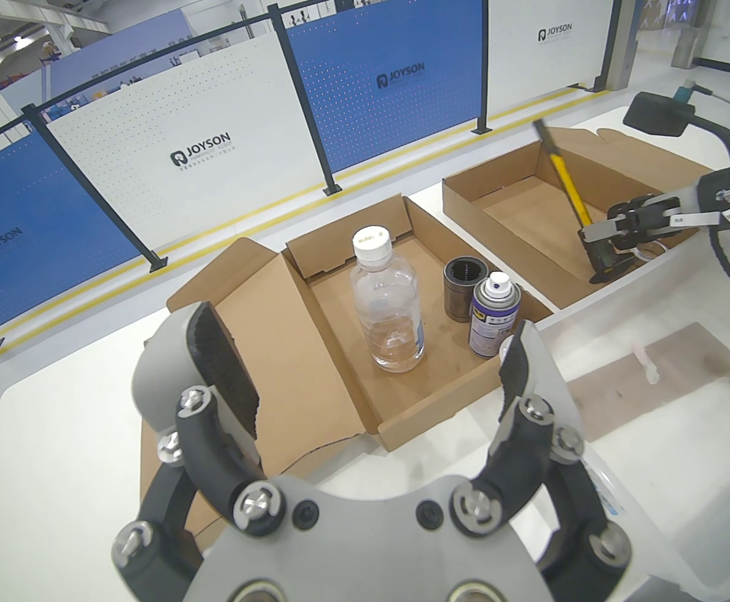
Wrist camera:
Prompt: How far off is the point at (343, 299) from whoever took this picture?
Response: I'd estimate 44.9 centimeters.

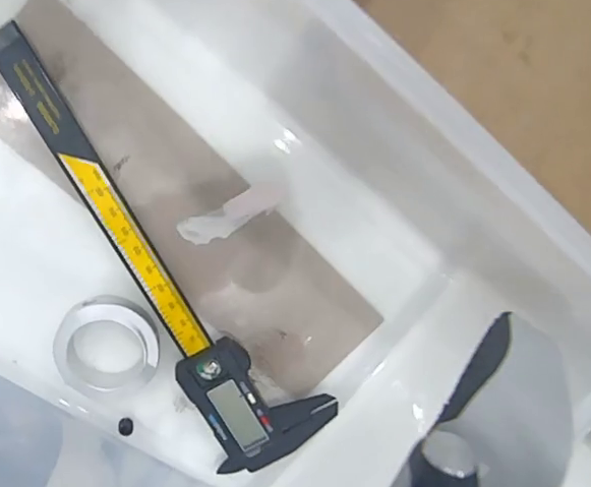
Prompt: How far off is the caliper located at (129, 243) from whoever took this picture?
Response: I'd estimate 20.9 centimeters.

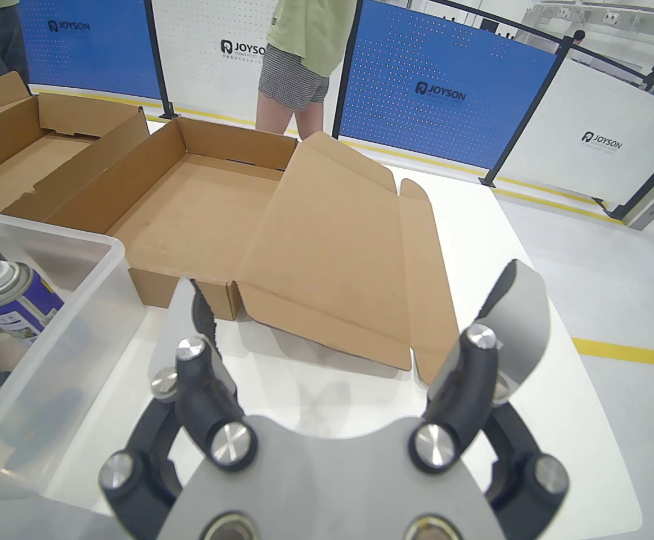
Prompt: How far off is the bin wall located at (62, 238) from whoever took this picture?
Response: I'd estimate 22.6 centimeters.

